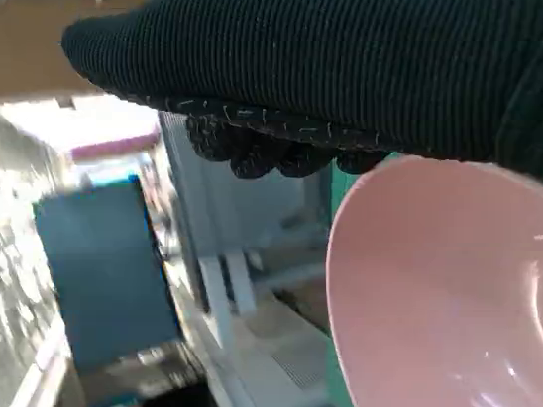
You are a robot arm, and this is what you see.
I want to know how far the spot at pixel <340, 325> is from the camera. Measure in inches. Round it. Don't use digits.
eight inches
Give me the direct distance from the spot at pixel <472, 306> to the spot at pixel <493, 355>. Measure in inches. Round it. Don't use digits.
one inch
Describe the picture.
A black ribbed gripper part crosses the top of the view beside a shiny pink bowl, with a blurry, cluttered indoor background behind them.
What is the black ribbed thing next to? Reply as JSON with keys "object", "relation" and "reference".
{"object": "black ribbed thing", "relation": "next to", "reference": "pink bowl"}
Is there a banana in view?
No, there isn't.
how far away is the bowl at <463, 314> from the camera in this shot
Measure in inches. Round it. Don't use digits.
eight inches
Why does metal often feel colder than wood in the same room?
Metal conducts heat away from your skin faster than wood does.
